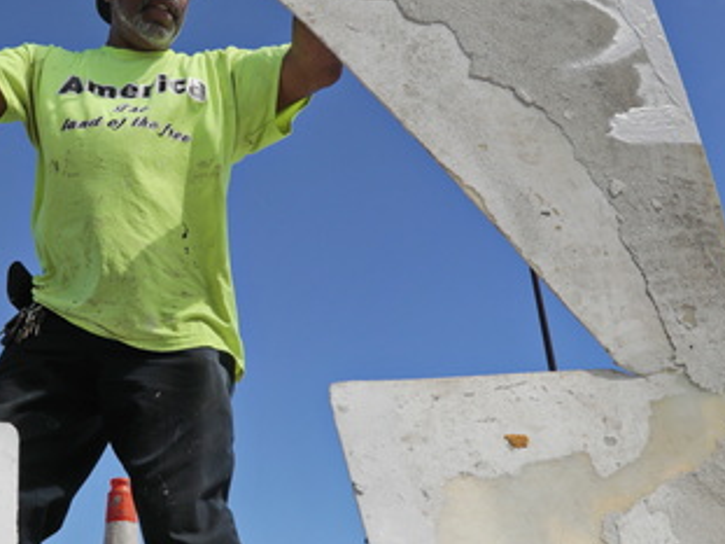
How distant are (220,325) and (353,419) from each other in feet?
2.78

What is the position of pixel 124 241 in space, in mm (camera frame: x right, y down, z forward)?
(-513, -69, 2079)

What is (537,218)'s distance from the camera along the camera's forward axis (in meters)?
1.63

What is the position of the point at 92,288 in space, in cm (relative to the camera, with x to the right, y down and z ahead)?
(-58, 3, 204)

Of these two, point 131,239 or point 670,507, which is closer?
point 670,507

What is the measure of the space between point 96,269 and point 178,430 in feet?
1.29

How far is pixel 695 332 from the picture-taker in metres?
1.57

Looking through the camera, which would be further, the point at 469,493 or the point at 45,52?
the point at 45,52

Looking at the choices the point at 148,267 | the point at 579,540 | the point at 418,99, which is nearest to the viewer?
the point at 579,540

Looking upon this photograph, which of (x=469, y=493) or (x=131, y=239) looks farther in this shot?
(x=131, y=239)

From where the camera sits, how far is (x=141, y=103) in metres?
2.28

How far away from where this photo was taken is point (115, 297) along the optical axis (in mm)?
2032

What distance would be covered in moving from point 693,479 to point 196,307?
108 cm

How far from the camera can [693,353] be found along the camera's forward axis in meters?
1.55

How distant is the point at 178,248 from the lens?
2154 millimetres

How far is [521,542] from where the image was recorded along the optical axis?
1.31 metres

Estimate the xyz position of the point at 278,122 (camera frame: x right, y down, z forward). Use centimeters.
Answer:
(-21, -36, 242)

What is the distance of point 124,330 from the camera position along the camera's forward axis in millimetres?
2017

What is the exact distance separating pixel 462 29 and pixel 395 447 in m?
0.80

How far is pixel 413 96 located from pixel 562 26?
0.32 meters

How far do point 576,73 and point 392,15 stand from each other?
1.06 feet

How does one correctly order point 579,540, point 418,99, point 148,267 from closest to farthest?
point 579,540 → point 418,99 → point 148,267

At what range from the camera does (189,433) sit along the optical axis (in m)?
1.98
